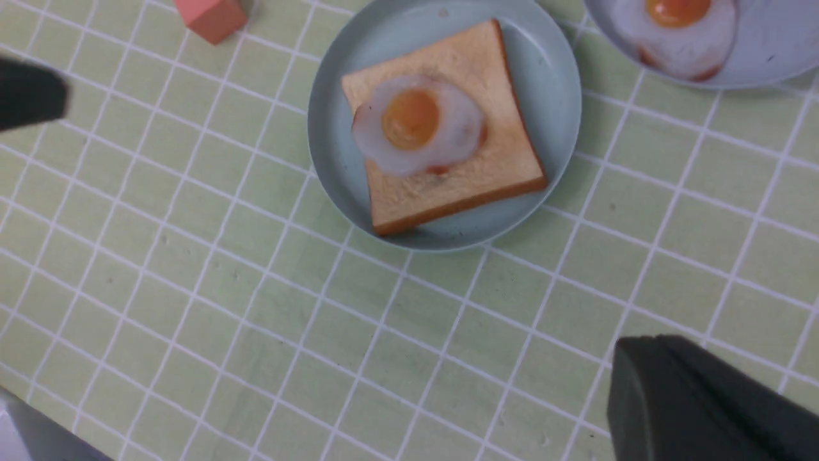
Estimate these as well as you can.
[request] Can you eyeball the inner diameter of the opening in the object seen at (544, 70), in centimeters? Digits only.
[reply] 18.7
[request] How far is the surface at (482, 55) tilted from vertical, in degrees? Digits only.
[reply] 87
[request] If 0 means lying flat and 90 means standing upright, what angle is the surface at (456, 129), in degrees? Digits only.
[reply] 2
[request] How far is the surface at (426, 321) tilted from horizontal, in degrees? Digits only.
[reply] 0
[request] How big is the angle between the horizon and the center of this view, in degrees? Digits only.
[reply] 73
